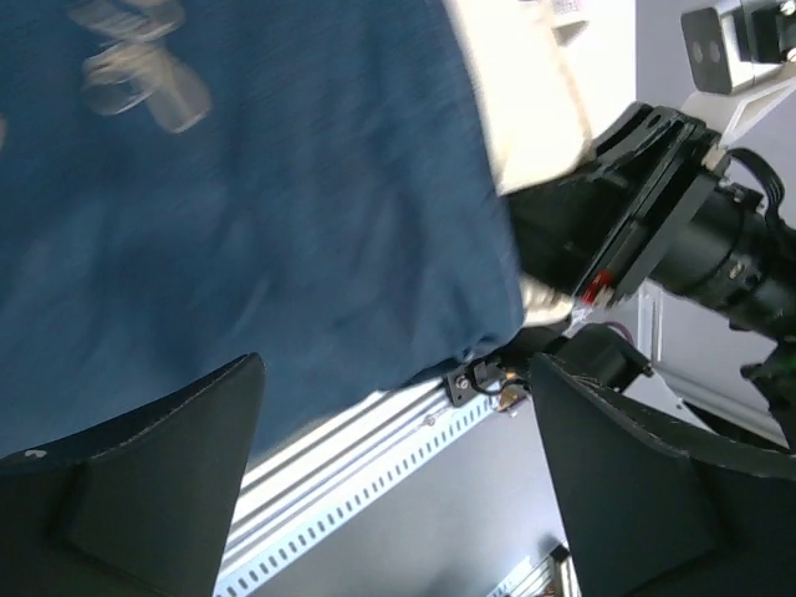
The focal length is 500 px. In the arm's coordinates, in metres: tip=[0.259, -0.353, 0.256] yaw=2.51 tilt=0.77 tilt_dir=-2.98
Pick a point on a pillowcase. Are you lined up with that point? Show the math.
Pillowcase: pixel (249, 224)
Going straight down, the gripper lands at: (268, 271)
Offset right in the picture: about -0.005 m
Offset up in the picture: about 0.021 m
Picture right, in the arm's axes = (cos(yaw), sin(yaw)) = (cos(2.51), sin(2.51)) = (-0.807, 0.590)
Picture up, in the arm's axes = (-sin(yaw), cos(yaw)) = (-0.590, -0.807)
Move = offset right * picture right + offset up * picture up = -0.005 * (-0.807, 0.590) + 0.021 * (-0.590, -0.807) = (-0.008, -0.020) m
New position = tip + move = (0.259, -0.353) + (-0.008, -0.020) = (0.251, -0.373) m
Distance to move = sqrt((-0.008)^2 + (-0.020)^2) = 0.022 m
Lined up (within 0.02 m)? 0.022 >= 0.02, so no
